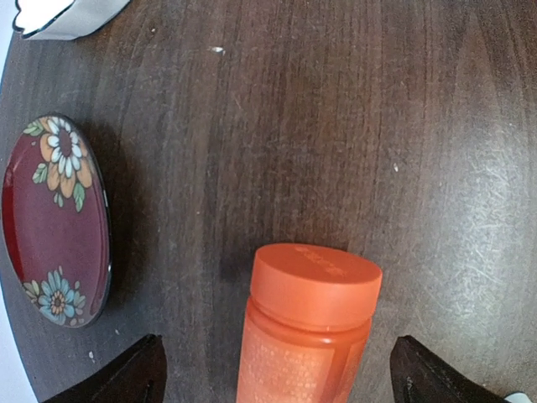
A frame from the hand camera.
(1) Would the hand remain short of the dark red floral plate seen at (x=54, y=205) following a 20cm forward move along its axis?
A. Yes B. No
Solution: B
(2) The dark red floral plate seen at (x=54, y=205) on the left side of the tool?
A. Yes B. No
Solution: A
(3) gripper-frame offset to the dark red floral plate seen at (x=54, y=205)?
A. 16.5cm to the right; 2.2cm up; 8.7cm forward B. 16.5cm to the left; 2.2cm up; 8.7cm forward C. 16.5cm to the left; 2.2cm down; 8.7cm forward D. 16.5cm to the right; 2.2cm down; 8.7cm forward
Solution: B
